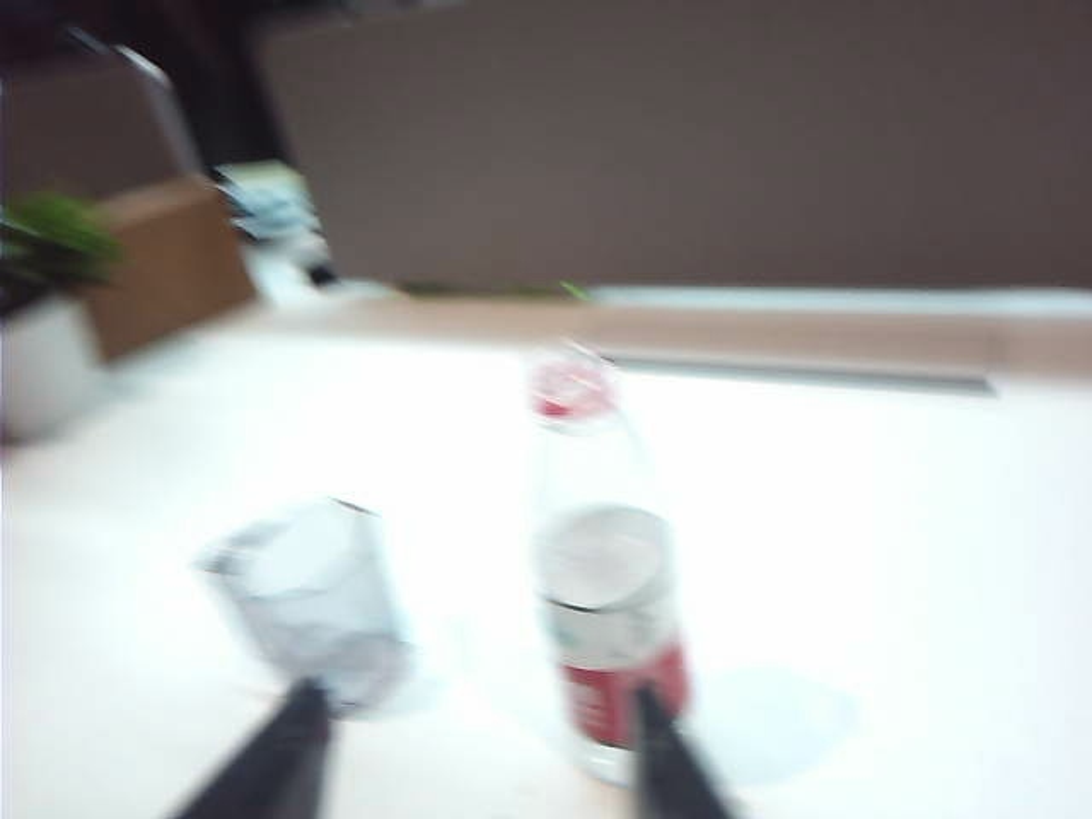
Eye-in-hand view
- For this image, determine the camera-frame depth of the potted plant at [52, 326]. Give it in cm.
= 84.2
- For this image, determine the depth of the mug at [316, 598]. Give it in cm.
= 39.7
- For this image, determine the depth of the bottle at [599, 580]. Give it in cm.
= 30.4
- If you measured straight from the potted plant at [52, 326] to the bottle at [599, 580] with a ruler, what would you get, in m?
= 0.793
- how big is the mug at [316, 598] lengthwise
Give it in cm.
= 12.2
